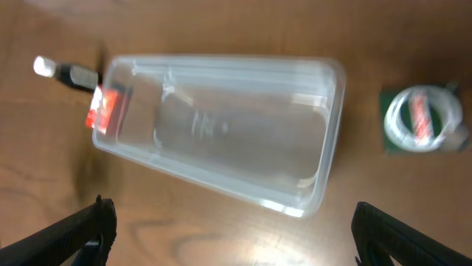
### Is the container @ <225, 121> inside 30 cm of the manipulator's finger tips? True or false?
true

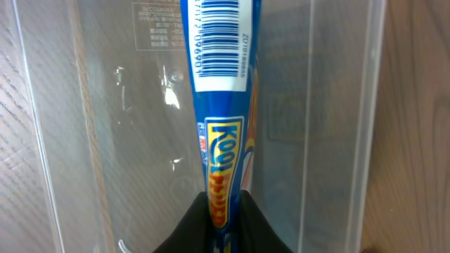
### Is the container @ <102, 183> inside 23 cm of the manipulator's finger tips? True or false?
true

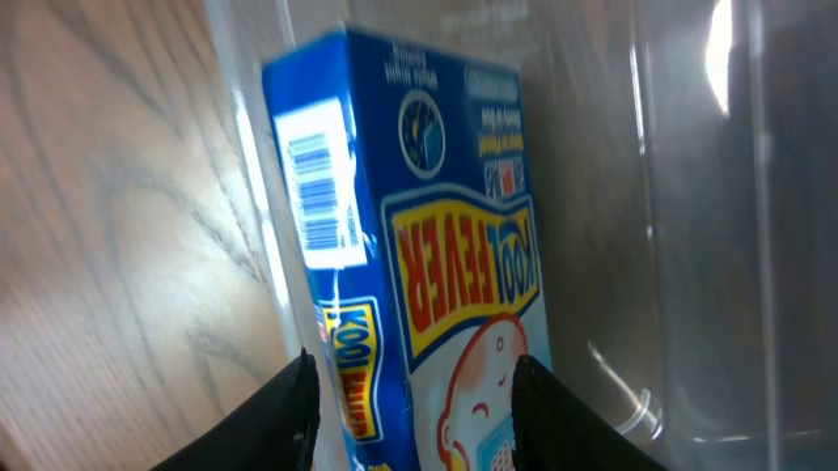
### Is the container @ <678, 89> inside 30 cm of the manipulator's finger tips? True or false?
true

